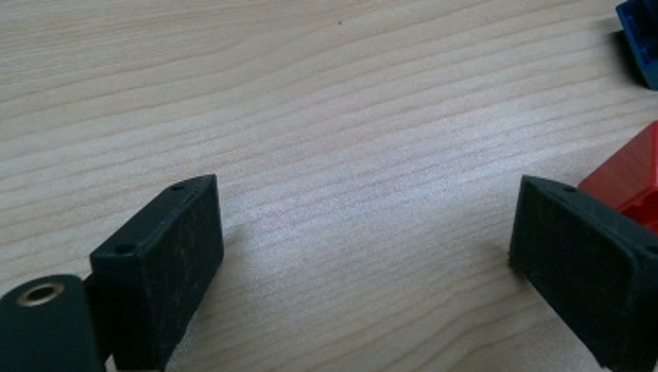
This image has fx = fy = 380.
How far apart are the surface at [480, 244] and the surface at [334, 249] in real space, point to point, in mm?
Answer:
It comes to 40 millimetres.
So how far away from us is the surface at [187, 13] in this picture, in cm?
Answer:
14.7 centimetres.
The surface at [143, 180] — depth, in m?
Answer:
Roughly 0.114 metres from the viewpoint.
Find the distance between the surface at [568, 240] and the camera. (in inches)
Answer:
Roughly 2.8 inches from the viewpoint.
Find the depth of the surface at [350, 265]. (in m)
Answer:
0.102 metres from the camera.
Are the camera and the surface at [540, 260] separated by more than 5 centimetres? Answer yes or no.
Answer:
Yes.
